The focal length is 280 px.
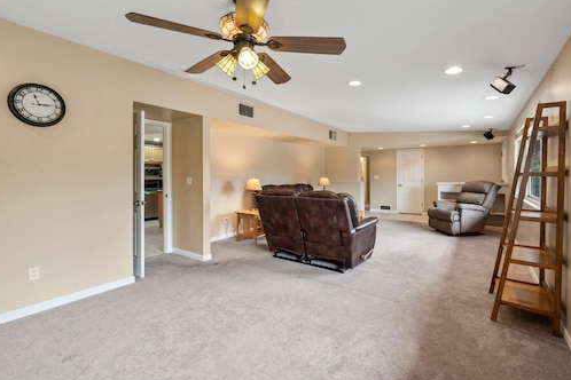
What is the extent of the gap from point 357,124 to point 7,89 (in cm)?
553

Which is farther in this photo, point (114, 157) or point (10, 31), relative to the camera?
point (114, 157)

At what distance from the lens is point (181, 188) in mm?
4194

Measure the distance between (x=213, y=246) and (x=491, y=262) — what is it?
4146 millimetres

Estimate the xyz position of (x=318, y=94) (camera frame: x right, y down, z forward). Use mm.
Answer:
(486, -1389, 3932)

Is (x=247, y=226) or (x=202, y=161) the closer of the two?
(x=202, y=161)

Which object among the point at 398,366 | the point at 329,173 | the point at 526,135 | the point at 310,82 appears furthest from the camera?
the point at 329,173

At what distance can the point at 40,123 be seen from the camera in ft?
8.19

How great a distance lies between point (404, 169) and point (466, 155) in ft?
5.59

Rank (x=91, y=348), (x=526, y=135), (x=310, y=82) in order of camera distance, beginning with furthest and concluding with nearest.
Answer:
1. (x=310, y=82)
2. (x=526, y=135)
3. (x=91, y=348)

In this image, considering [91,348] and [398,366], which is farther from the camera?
[91,348]

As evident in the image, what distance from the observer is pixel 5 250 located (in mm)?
2389

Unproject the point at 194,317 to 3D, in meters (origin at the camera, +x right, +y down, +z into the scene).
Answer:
(-0.75, 1.06, 2.41)

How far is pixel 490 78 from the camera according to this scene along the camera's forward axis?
120 inches

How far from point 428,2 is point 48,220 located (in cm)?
350

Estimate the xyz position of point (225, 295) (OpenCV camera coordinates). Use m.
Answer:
(-0.58, 1.04, 2.84)

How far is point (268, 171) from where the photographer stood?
20.7ft

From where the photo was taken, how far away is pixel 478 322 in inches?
85.7

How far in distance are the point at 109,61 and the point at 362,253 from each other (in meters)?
3.63

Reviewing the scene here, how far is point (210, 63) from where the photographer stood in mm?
2140

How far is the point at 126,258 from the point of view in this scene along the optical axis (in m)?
3.16

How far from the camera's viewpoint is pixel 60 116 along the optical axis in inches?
102

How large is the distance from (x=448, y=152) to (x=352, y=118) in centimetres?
406
